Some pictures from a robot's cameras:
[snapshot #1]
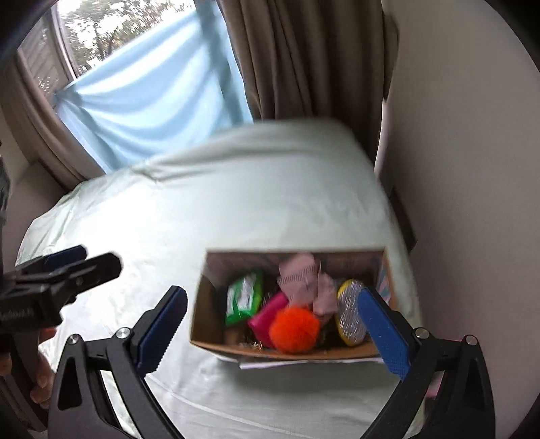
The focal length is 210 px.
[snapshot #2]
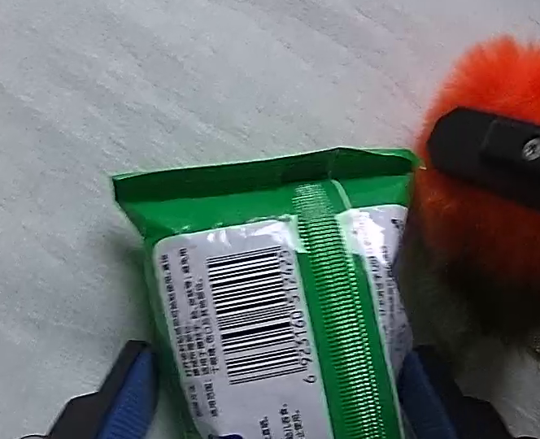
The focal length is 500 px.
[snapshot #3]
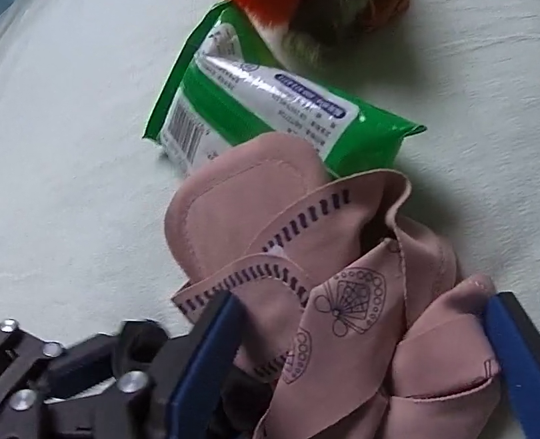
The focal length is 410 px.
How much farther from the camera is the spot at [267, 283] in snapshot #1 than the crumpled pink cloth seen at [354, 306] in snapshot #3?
294 mm.
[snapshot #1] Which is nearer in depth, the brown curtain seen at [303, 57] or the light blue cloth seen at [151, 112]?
The brown curtain.
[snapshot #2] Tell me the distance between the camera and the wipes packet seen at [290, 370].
92 mm.
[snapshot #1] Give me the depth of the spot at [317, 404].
250 mm.
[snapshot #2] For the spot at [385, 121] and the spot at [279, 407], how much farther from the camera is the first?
31 mm.
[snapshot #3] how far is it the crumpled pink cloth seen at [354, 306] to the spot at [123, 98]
196 mm.
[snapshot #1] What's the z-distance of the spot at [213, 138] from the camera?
682 mm.
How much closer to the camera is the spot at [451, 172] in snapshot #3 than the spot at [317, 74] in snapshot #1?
448 mm.
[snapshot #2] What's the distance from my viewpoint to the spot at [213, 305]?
92 mm.
